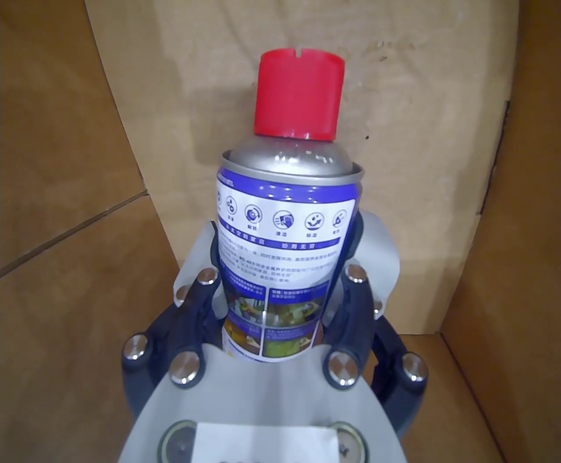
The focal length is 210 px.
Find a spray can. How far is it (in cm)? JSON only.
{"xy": [289, 190], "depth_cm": 6.9}
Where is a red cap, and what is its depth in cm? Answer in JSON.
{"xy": [299, 92], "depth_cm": 6.9}
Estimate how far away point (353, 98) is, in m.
0.105
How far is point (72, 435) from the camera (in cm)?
8.3
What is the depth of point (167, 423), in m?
0.045
